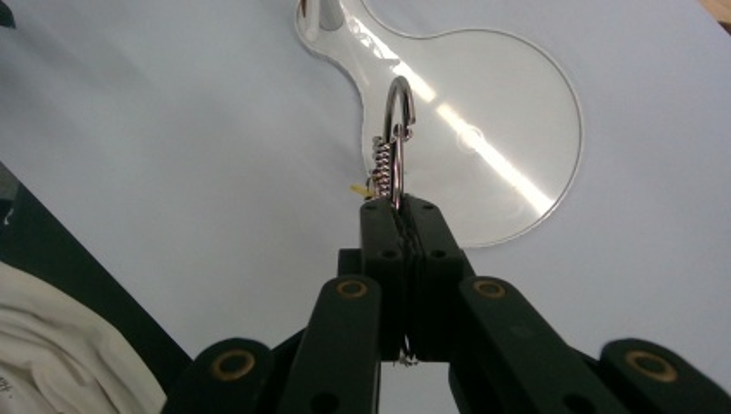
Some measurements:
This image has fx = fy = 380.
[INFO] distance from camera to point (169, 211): 0.331m
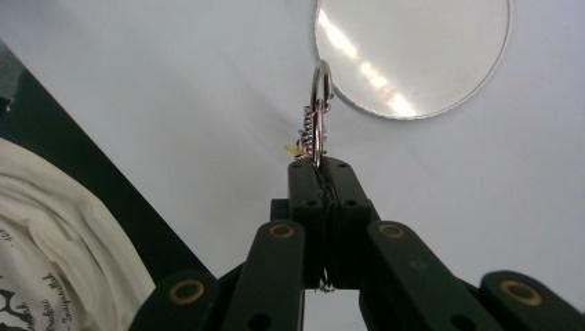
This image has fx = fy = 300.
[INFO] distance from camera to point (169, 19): 0.300m
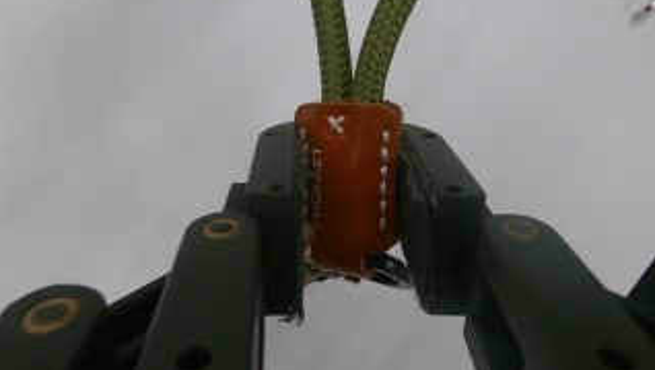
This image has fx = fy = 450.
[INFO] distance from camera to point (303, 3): 0.205m
